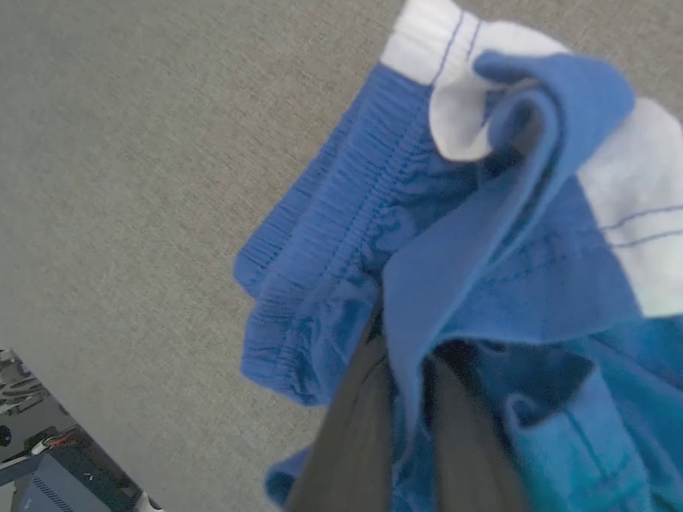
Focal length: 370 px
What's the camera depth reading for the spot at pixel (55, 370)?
19.3 centimetres or so.
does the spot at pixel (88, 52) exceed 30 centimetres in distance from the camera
nope
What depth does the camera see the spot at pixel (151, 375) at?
17.0 centimetres or so.
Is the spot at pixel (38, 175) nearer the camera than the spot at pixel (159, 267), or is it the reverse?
The spot at pixel (159, 267), I think.
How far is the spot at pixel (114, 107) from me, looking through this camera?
Depth: 17.4 centimetres.
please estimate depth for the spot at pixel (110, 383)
It's about 17.9 centimetres away.
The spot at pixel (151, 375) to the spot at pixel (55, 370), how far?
Approximately 5.9 centimetres.
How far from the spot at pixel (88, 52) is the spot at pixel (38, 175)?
About 6.2 centimetres apart.
